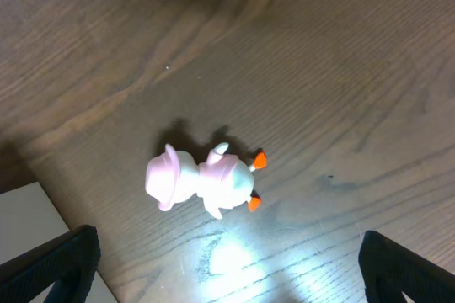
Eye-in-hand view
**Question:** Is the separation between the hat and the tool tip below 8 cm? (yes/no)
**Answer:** no

